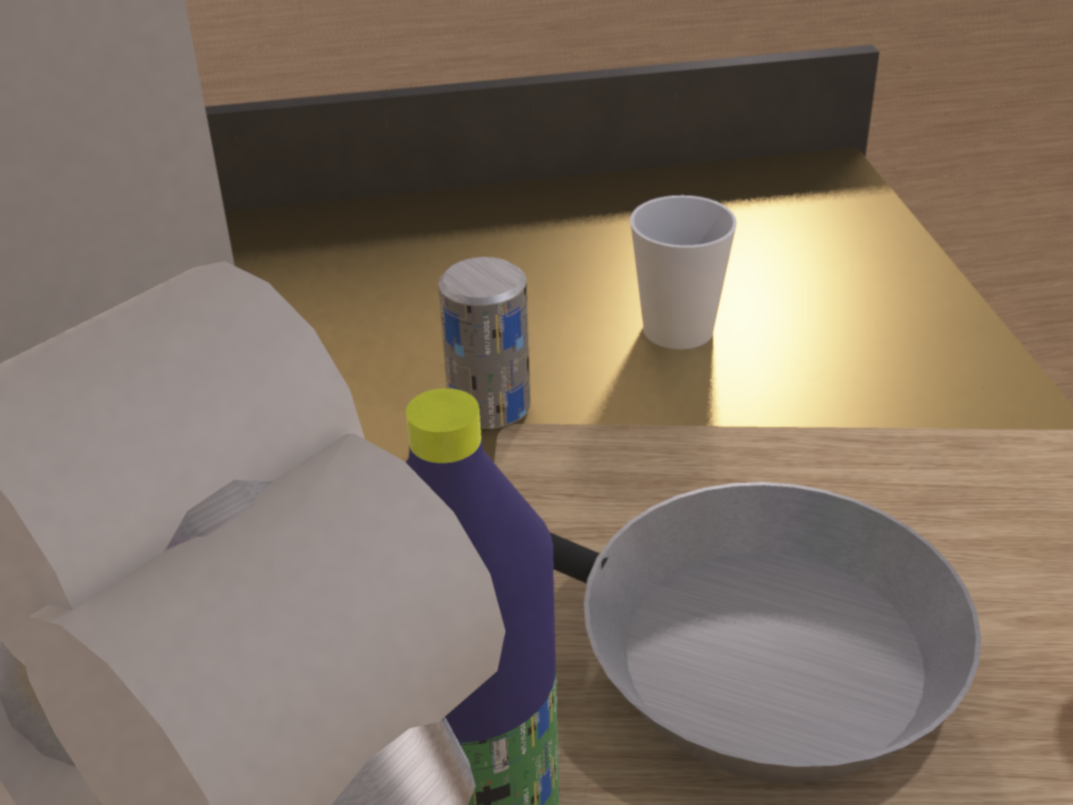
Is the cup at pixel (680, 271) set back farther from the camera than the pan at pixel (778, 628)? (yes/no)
yes
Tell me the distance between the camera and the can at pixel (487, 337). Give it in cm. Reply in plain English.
Looking through the camera, the can at pixel (487, 337) is about 98.5 cm away.
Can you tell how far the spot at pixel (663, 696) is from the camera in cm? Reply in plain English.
The z-distance from the camera to the spot at pixel (663, 696) is 81.5 cm.
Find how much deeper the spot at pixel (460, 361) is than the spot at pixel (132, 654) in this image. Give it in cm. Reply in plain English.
Relative to the camera, the spot at pixel (460, 361) is deeper than the spot at pixel (132, 654) by 64.8 cm.
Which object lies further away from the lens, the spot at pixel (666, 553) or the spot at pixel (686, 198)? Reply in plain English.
Of the spot at pixel (666, 553) and the spot at pixel (686, 198), the one sitting further away is the spot at pixel (686, 198).
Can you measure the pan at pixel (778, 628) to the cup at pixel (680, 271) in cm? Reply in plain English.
The vector from the pan at pixel (778, 628) to the cup at pixel (680, 271) has a length of 33.0 cm.
